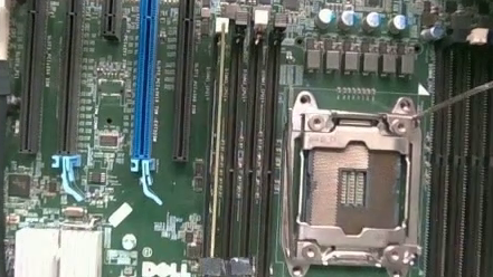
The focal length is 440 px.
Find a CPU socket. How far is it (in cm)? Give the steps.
Position in the image: (352, 164)
Endpoints: (349, 265), (354, 113)
Span in the image = √((354 - 349)² + (265 - 113)²) = 152 px
Actual span ≈ 8.3 cm
Distance = focal length · actual span / span in the image = 440 · 8.3 / 152 = 24.0 cm
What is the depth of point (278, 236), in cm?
24.4
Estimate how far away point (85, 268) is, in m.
0.234
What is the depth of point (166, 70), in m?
0.245
